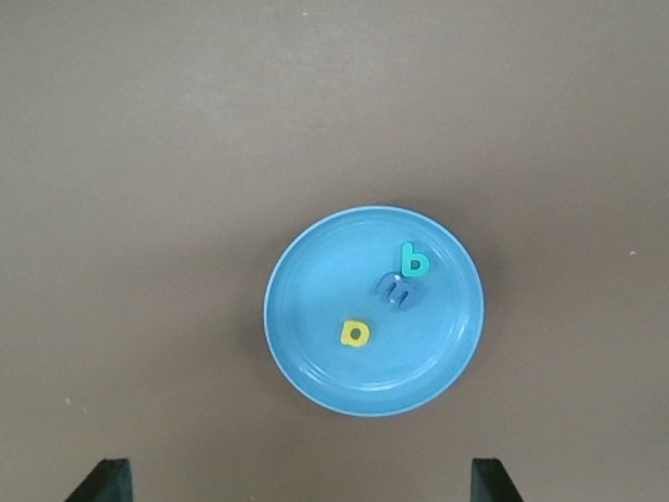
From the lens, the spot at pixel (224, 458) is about 56.0 cm away.
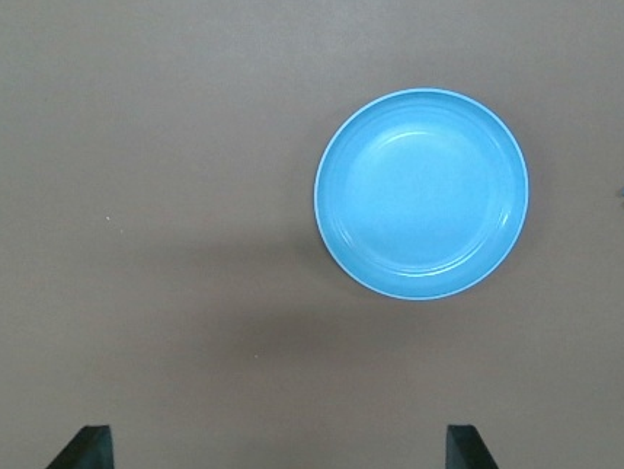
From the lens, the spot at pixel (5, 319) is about 57.3 cm away.
